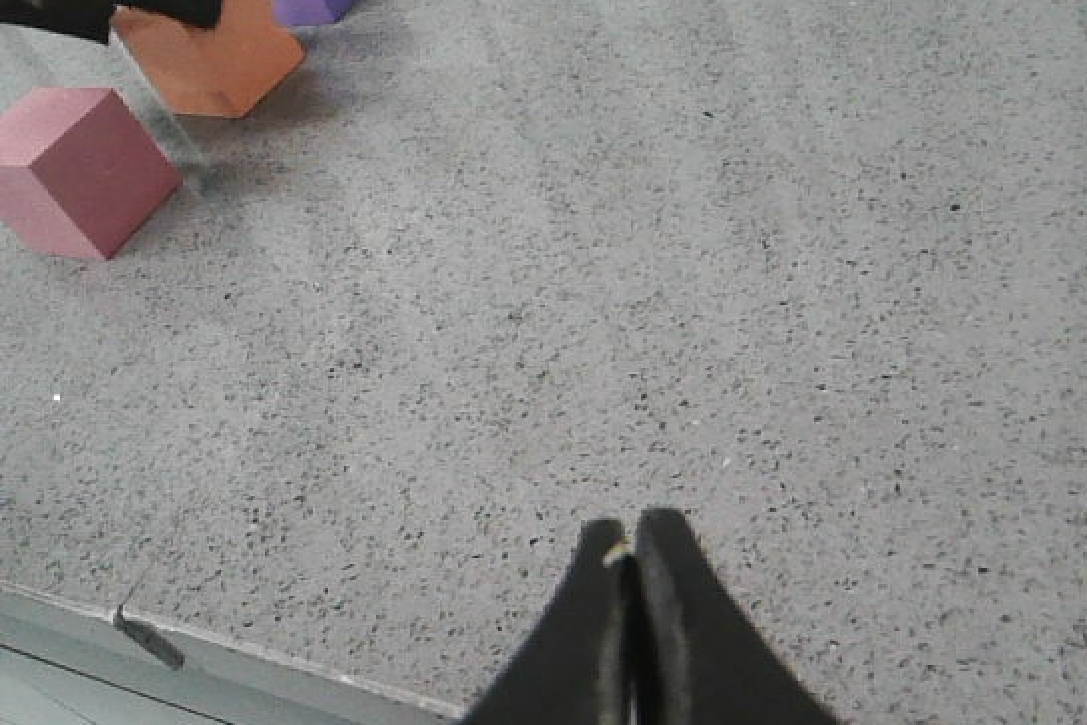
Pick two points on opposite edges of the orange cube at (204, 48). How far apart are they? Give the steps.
Real size ≈ 7.9 cm
Endpoints: (149, 80), (272, 10)
Size in the image = sqrt((272 - 149)^2 + (80 - 10)^2) = 142 px
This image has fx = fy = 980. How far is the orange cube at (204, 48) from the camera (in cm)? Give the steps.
Depth = focal length * real size / size in the image = 980 * 7.9 / 142 = 54.5 cm
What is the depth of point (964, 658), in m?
0.247
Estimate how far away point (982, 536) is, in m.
0.267
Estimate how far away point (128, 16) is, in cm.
51.9
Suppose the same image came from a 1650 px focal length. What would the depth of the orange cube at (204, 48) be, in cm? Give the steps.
Depth = focal length * real size / size in the image = 1650 * 7.9 / 142 = 91.8 cm
